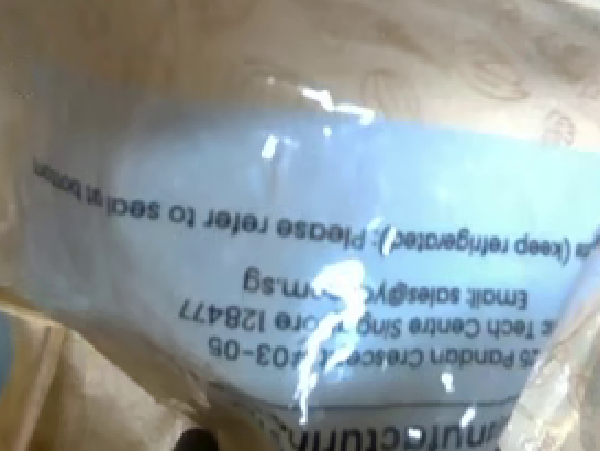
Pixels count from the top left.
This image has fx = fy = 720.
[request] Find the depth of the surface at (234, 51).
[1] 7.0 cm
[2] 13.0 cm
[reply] 1
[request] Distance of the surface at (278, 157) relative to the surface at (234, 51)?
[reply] 1.4 cm.
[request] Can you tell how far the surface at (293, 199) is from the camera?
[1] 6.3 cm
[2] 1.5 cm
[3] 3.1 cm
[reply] 1
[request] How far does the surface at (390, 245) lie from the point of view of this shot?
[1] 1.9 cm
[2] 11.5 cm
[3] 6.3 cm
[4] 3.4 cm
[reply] 3
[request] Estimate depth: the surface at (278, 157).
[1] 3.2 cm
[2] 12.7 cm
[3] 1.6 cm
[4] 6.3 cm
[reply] 4
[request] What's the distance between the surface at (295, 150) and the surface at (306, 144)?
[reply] 0.1 cm.
